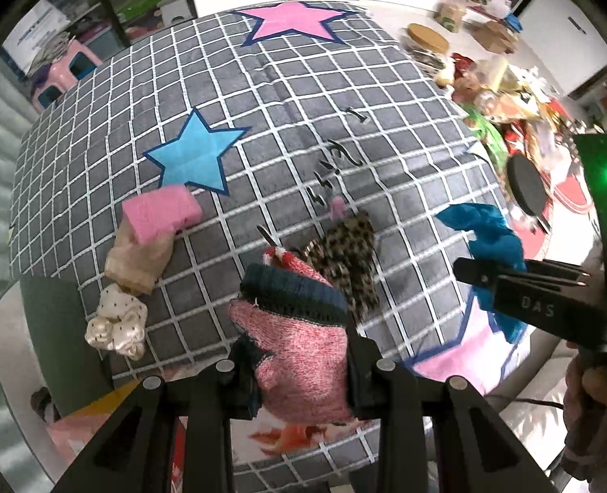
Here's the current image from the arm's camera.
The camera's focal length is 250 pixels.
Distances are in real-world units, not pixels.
distance from the point at 185,342 to the point at 122,224: 13.9 cm
estimated depth of the point at 457,169: 26.6 cm
the point at 223,110 camera distance: 25.8 cm
